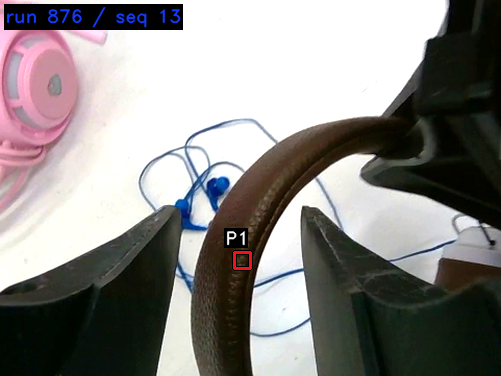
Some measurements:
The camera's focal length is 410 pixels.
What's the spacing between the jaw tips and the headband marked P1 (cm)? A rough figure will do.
4cm
